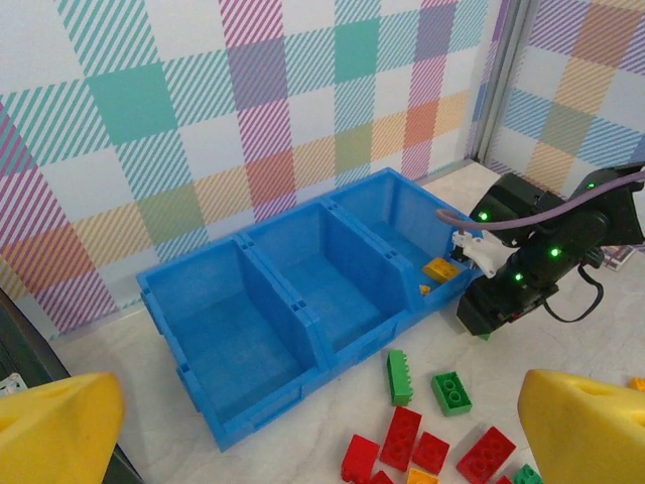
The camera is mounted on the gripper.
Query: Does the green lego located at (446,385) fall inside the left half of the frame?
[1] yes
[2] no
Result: 2
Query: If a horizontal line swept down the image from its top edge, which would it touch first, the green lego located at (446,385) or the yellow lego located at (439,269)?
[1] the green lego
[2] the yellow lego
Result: 2
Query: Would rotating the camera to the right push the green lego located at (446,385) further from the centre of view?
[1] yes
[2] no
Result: 2
